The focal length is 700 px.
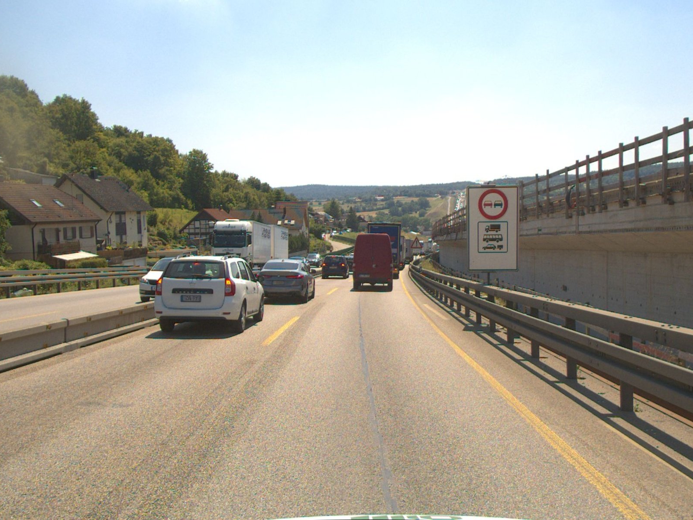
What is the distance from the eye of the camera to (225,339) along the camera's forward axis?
13.5m

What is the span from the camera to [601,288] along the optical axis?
23785 mm

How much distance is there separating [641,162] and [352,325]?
838 centimetres

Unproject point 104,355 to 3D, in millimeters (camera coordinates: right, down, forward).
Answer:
(-3876, 1453, 11345)

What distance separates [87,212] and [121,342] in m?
72.9

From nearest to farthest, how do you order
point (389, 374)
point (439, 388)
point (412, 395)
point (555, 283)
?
1. point (412, 395)
2. point (439, 388)
3. point (389, 374)
4. point (555, 283)

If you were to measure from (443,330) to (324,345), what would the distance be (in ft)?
11.9

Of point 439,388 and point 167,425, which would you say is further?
point 439,388

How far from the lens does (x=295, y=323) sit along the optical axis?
16725 mm

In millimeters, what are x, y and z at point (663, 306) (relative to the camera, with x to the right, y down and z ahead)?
(8757, 1216, 19049)

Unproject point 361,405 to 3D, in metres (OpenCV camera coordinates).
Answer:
(0.16, 1.47, 7.40)

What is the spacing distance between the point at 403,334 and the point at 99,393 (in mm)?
7529

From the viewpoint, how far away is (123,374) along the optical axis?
9.34 m

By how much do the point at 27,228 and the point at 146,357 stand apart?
65.2 meters

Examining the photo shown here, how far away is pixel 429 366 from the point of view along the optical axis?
33.7 feet

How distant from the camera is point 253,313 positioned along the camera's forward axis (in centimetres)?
1570

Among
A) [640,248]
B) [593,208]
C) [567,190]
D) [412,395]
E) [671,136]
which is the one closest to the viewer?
[412,395]

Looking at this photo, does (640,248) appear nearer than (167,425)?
No

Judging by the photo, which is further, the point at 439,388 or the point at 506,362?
the point at 506,362

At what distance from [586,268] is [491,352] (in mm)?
15099

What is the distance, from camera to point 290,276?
900 inches

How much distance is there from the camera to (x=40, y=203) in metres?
74.7

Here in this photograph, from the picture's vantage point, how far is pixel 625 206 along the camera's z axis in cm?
1872
